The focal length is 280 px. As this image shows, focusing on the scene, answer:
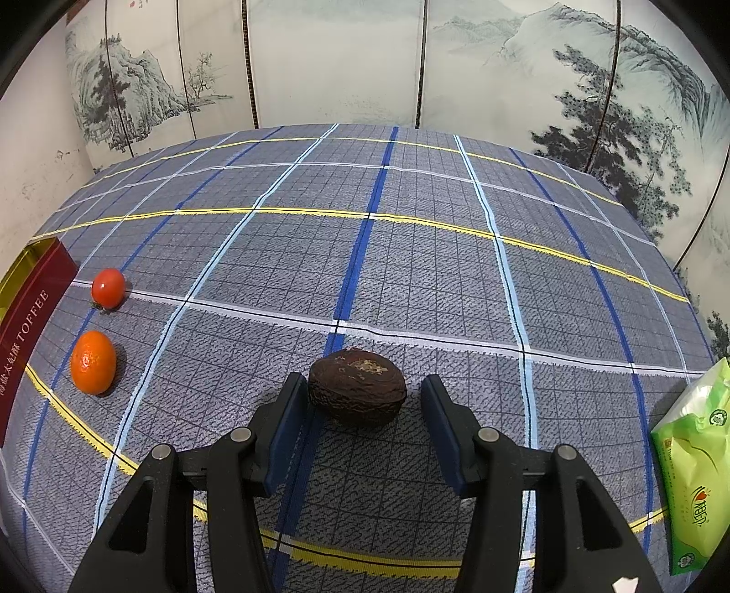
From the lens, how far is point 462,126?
1.965 ft

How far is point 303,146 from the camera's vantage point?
1.094 feet

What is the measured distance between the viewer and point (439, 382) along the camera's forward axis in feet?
0.348

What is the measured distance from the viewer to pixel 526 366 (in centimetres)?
13.1

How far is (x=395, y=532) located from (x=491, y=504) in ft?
0.193

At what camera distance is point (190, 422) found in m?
0.110

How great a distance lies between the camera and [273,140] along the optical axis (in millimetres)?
366

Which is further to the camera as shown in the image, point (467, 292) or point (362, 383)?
point (467, 292)

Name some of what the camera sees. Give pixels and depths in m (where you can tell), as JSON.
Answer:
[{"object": "small orange", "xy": [93, 362]}, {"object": "green tissue pack", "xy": [698, 479]}, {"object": "small red tomato", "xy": [108, 287]}, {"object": "wrinkled brown passion fruit", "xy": [357, 387], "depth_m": 0.103}]

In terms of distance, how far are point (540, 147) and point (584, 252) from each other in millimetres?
562

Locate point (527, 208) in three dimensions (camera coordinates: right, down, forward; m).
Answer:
(0.171, -0.105, 0.242)

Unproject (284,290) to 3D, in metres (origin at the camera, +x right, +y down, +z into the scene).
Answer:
(-0.048, -0.012, 0.163)

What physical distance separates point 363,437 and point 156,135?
1.529 metres

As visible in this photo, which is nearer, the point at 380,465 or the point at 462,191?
the point at 380,465

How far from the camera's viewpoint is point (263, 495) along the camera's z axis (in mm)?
60

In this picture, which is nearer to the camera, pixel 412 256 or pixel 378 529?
pixel 378 529

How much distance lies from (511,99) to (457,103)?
14.6cm

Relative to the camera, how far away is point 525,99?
46.2cm
